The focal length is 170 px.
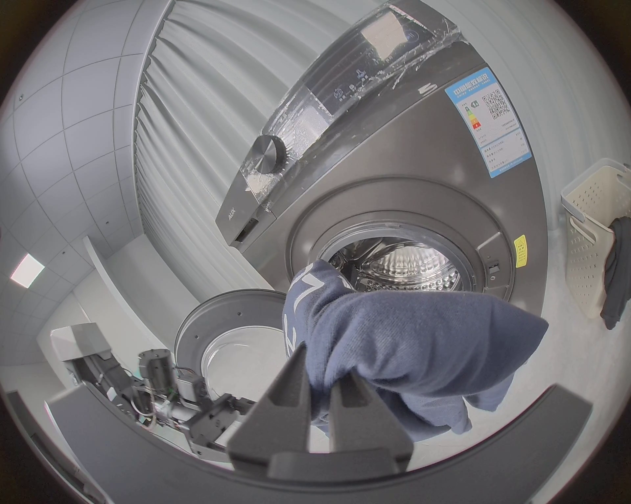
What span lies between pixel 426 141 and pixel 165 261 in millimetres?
4697

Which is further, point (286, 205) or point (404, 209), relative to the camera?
point (286, 205)

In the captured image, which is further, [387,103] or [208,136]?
[208,136]

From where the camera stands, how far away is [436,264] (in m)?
0.511

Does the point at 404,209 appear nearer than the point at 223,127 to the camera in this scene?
Yes

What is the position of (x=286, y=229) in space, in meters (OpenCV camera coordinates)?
(-0.056, -0.042, 0.320)

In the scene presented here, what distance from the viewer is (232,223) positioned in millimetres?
376

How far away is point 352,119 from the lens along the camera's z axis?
0.164 metres

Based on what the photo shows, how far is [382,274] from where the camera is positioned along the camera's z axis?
622 mm

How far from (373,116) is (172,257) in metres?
3.648

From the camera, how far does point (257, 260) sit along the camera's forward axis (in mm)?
434

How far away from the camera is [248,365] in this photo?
355 millimetres

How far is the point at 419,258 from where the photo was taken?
1.768 ft

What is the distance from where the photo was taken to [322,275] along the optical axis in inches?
4.26

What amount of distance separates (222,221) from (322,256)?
0.929 ft

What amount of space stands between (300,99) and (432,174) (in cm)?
18.9

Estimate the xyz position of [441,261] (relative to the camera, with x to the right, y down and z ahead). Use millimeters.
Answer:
(427, 32, 501)

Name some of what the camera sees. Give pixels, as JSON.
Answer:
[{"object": "dark garment", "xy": [617, 269]}]
